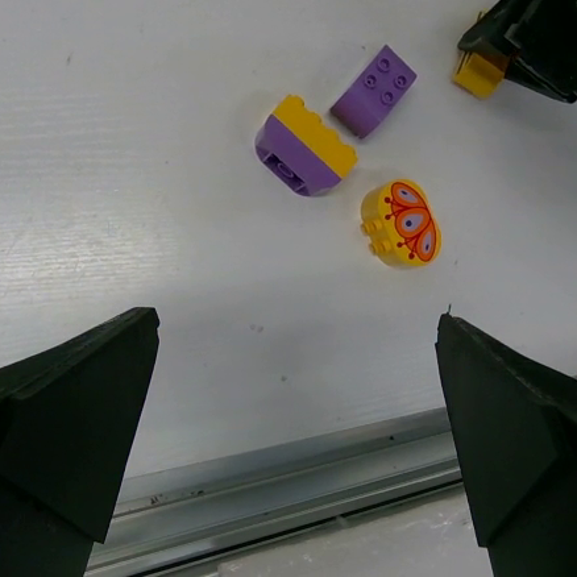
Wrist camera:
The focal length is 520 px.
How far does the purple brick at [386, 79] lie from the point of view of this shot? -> 351 mm
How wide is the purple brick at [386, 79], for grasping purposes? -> 31 mm
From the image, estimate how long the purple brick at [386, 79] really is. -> 60 mm
